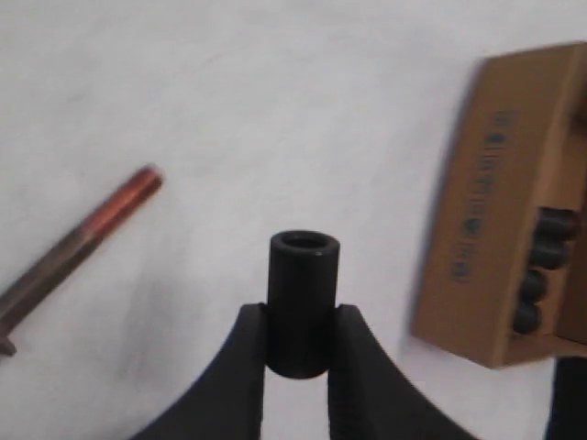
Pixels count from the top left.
camera-to-short black sleeve located at (x=304, y=266) distance - 0.104 metres
depth to the bolt located at (x=77, y=248) - 0.134 metres
straight-line distance the bolt located at (x=77, y=248) to the short black sleeve located at (x=304, y=266) - 0.073 metres
the spot at pixel (x=504, y=309) camera depth - 0.202 metres
the spot at pixel (x=504, y=309) ↔ the spot at pixel (x=58, y=87) distance - 0.192 metres
the spot at pixel (x=340, y=70) observed depth - 0.171 metres
